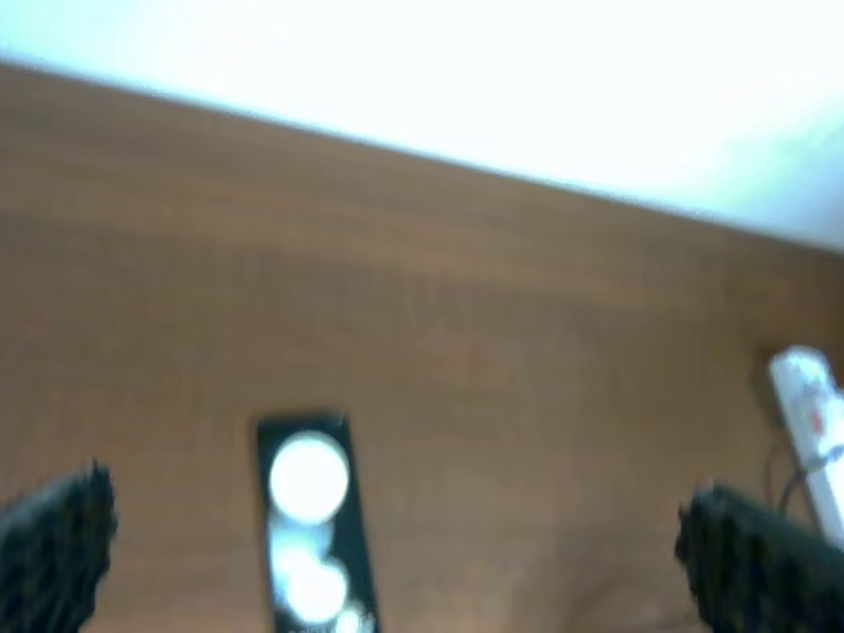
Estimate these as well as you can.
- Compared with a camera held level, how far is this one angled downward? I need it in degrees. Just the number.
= 55
